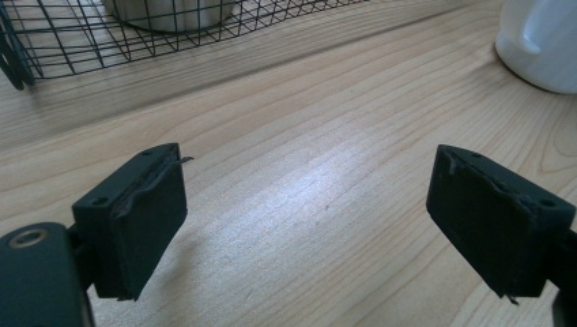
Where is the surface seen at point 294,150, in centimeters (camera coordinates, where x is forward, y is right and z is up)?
(15.2, 0.3, 0.7)

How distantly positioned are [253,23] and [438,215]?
0.177 meters

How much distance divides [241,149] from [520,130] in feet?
0.606

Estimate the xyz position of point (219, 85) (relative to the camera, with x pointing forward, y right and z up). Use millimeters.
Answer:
(168, -39, 45)

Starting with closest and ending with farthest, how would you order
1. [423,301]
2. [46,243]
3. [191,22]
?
[46,243], [423,301], [191,22]

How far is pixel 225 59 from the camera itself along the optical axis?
0.596 ft

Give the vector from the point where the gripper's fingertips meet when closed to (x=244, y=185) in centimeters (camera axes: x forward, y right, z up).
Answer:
(2.4, -3.0, -0.8)

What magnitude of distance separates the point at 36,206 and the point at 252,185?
85 mm

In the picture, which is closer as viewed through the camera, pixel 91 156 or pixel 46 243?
pixel 46 243

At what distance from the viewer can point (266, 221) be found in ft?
0.418

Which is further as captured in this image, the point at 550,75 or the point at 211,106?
the point at 550,75

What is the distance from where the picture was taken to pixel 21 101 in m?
0.139

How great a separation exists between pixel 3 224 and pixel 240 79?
124mm

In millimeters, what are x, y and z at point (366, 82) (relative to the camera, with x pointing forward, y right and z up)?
(194, 51, 53)

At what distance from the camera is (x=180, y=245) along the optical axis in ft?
0.379

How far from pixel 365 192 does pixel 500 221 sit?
75 mm

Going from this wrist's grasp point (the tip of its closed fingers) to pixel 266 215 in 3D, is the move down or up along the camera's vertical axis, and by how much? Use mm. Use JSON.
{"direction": "down", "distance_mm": 21}

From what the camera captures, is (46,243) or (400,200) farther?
(400,200)

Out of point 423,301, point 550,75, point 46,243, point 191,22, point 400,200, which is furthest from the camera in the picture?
point 550,75

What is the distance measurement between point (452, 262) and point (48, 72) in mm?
218

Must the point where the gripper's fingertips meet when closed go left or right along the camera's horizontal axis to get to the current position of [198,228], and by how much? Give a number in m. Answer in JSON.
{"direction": "left", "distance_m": 0.047}

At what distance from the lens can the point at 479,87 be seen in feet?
0.703

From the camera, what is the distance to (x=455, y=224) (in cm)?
8.8

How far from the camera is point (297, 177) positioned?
0.143 m

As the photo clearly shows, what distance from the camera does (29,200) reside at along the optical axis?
0.115 m

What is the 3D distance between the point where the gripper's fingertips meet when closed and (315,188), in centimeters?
3.1

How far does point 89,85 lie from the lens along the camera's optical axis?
15.2cm
